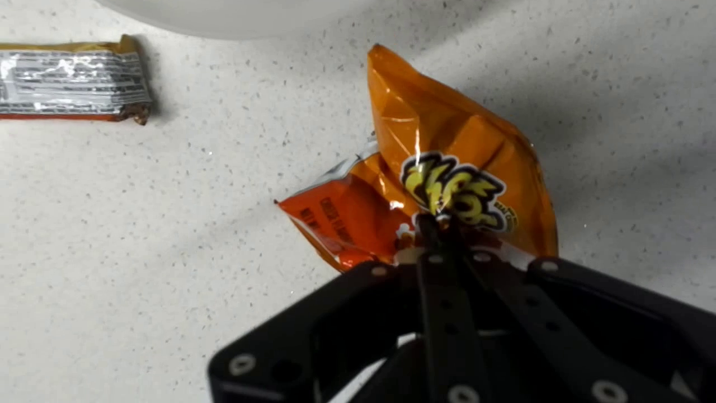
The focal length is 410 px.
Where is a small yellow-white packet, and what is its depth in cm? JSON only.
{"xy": [66, 80], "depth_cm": 21.9}
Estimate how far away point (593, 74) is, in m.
0.23
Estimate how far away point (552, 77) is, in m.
0.23
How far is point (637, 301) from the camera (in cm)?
10.0
